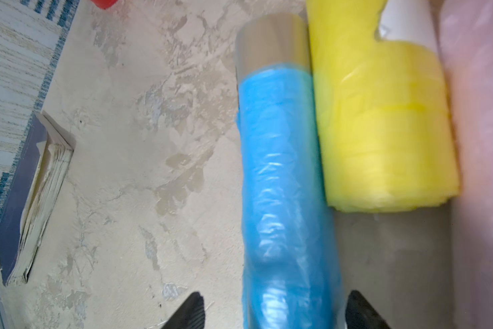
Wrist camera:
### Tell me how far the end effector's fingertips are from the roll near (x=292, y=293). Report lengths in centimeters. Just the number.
1.0

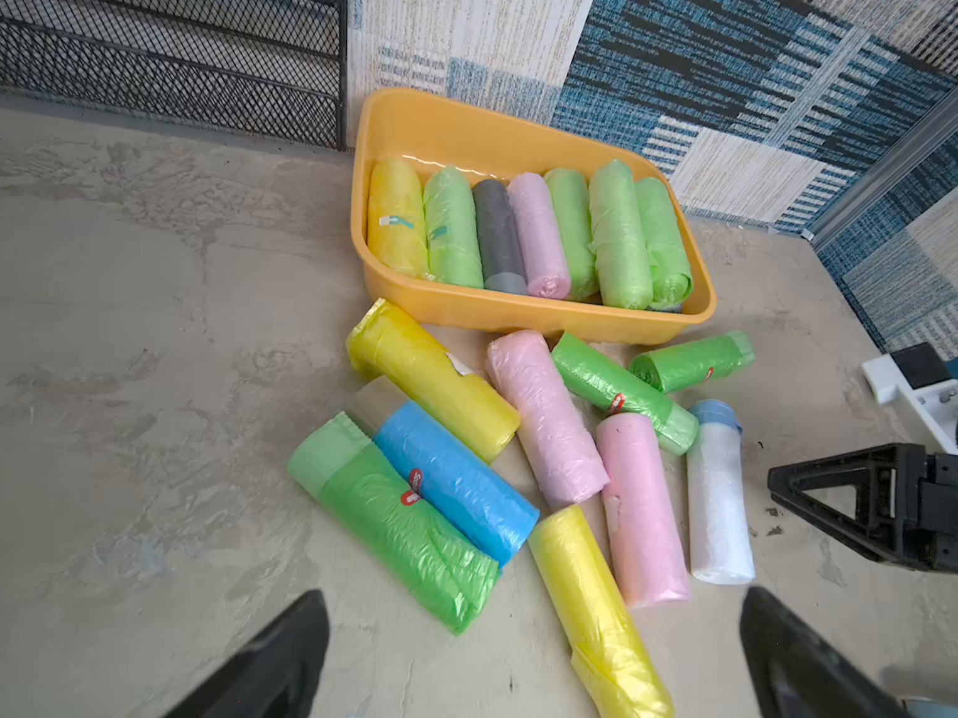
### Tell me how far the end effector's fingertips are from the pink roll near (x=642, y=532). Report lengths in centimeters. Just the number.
23.4

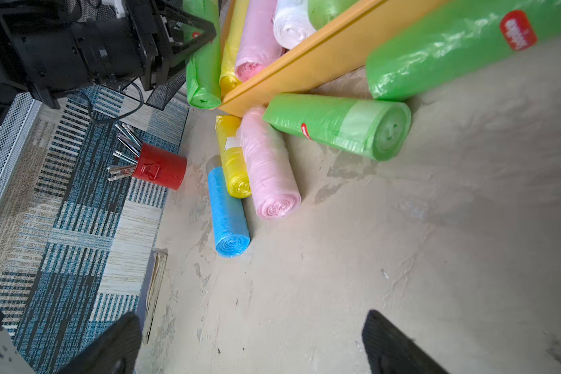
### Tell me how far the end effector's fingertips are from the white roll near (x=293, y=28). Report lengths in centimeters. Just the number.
23.9

